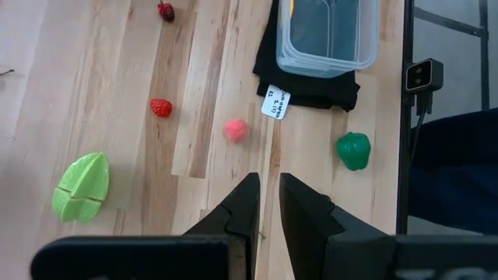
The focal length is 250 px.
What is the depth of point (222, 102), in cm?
35.6
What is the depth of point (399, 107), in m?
0.437
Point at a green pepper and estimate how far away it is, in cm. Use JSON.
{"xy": [353, 150], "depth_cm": 35.7}
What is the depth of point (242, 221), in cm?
6.4
